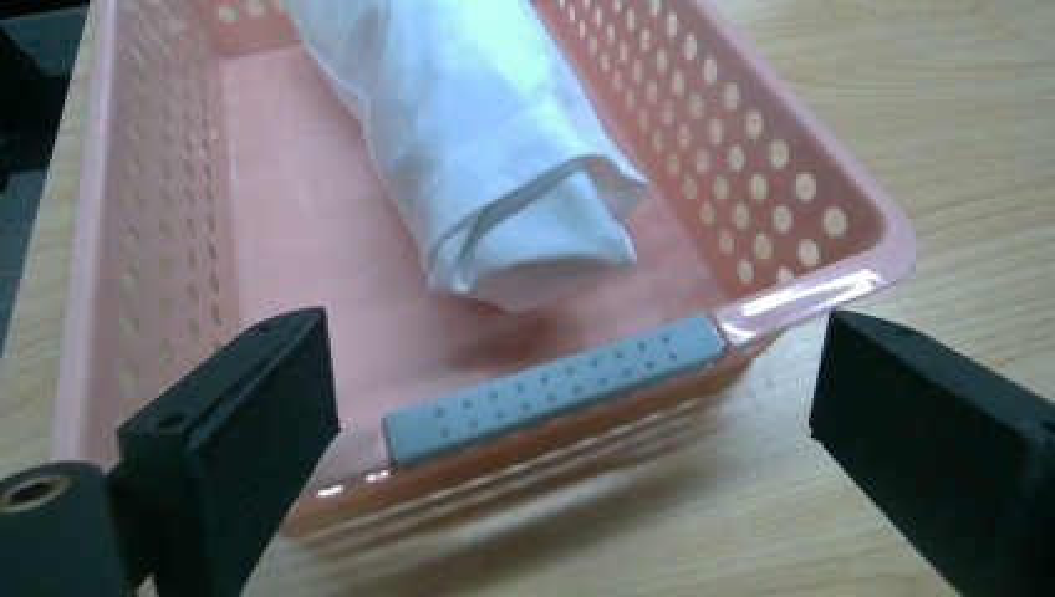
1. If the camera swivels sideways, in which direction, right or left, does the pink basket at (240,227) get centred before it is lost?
left
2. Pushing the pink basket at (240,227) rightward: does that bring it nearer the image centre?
yes
